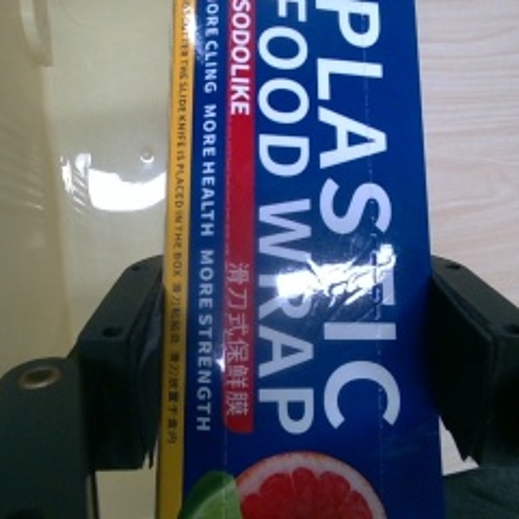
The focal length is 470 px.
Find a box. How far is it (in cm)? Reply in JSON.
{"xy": [299, 433], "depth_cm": 8.4}
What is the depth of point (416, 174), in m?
0.100
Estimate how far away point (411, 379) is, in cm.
8.9
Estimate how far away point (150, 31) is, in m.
0.352
